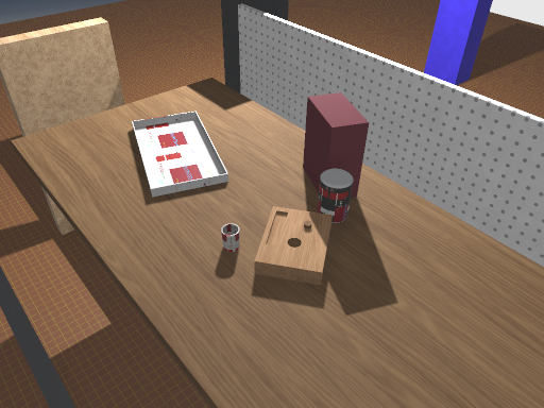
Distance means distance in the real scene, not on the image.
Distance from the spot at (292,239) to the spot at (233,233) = 0.133 m
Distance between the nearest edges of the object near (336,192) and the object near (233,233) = 0.203 m
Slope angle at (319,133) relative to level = 90°
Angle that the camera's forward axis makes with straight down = 51°
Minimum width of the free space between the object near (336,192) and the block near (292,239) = 0.010 m
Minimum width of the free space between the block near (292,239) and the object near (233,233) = 0.050 m
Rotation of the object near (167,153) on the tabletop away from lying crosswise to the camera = 70°
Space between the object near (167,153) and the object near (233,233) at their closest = 0.214 m
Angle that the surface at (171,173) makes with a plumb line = 90°
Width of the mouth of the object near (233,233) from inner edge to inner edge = 0.034 m
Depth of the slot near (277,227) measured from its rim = 0.006 m
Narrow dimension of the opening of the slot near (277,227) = 0.027 m
